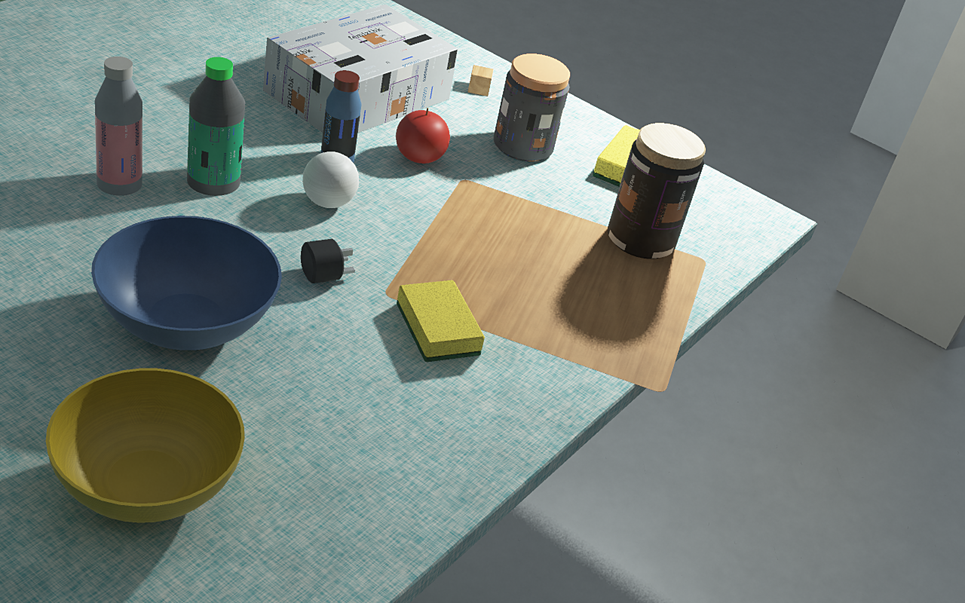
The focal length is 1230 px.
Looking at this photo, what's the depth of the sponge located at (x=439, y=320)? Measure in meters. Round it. It's 1.3 m away.
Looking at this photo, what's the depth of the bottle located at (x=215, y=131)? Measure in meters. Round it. It's 1.4 m away.
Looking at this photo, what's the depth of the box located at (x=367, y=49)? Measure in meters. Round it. It's 1.6 m away.
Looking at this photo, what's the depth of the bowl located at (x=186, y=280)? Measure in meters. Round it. It's 1.3 m away.
